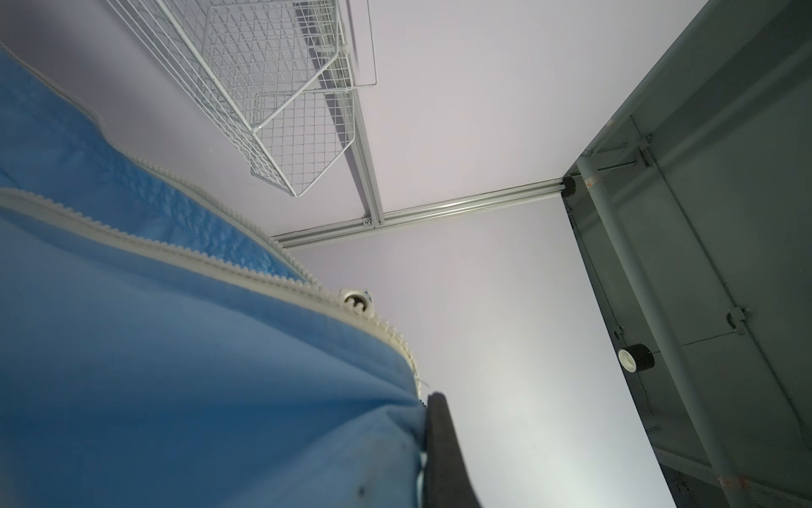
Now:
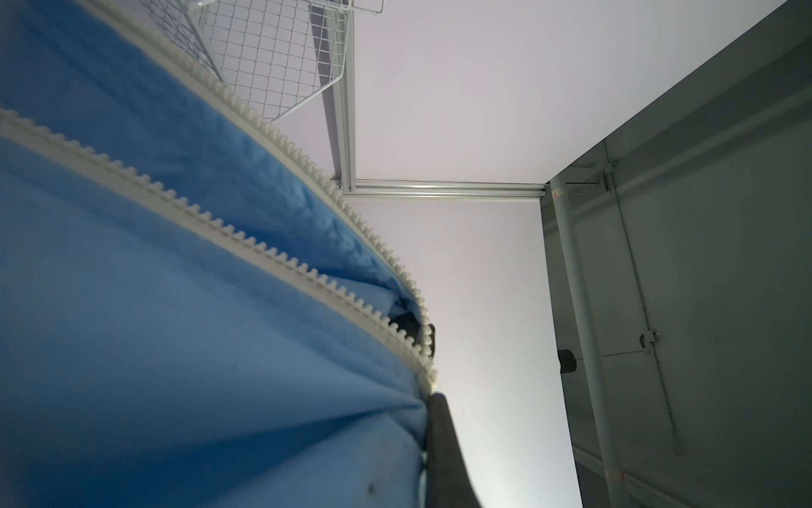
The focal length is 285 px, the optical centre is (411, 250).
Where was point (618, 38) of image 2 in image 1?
[584, 43]
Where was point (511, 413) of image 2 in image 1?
[573, 411]
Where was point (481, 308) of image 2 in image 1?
[521, 310]
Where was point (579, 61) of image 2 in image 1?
[555, 70]
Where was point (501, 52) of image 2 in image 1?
[483, 83]
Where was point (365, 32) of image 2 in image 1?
[369, 102]
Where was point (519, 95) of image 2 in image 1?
[509, 111]
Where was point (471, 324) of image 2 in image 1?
[514, 326]
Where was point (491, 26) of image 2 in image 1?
[468, 68]
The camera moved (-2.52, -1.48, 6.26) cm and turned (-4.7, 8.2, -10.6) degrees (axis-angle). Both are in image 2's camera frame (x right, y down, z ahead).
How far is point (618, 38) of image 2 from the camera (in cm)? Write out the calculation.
Match in image 1: (584, 43)
Lens distortion: small, but non-square pixels can throw off triangulation
Estimated depth ≈ 38.4 cm
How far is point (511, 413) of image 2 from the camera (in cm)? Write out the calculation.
Match in image 1: (573, 411)
Lens distortion: small, but non-square pixels can throw off triangulation
Estimated depth ≈ 71.9 cm
